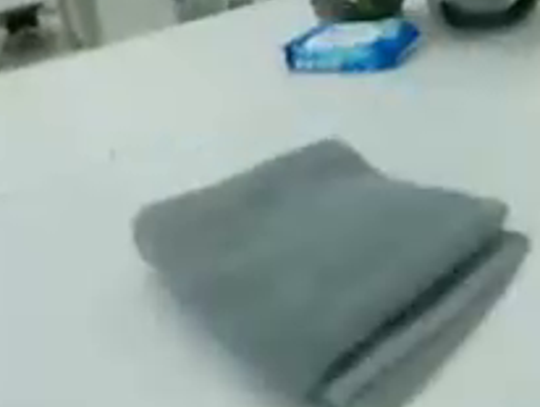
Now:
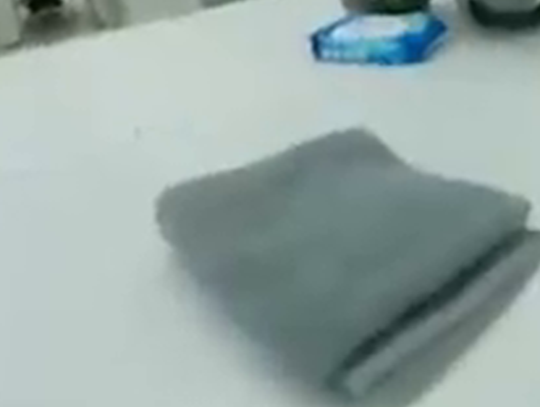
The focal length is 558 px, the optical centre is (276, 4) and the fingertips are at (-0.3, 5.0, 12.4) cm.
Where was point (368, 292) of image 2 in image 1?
[346, 304]
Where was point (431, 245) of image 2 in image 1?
[408, 254]
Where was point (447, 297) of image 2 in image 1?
[426, 306]
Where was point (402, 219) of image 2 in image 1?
[378, 228]
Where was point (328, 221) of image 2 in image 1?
[304, 235]
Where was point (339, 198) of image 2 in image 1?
[314, 210]
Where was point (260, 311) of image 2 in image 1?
[239, 326]
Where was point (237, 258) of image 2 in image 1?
[215, 275]
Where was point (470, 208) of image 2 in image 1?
[446, 214]
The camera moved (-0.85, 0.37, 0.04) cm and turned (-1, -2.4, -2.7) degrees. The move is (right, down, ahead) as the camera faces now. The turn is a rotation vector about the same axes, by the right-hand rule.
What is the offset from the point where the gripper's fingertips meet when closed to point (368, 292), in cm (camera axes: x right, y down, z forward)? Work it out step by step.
In image 1: (346, 304)
Lens distortion: too large to triangulate
Depth: about 25.4 cm
Right of the camera: about 4.7 cm
Down from the camera: about 14.6 cm
Offset = (right, down, depth) - fingertips = (4.7, 14.6, 25.4) - (-0.3, 5.0, 12.4) = (5.0, 9.6, 13.0) cm
If I closed now, would that point be between the fingertips? no
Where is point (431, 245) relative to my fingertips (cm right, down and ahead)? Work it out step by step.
In image 1: (408, 254)
Lens distortion: too large to triangulate
Depth: about 28.7 cm
Right of the camera: about 8.8 cm
Down from the camera: about 13.7 cm
Offset = (right, down, depth) - fingertips = (8.8, 13.7, 28.7) - (-0.3, 5.0, 12.4) = (9.1, 8.7, 16.3) cm
If I closed now, would that point be between the fingertips? no
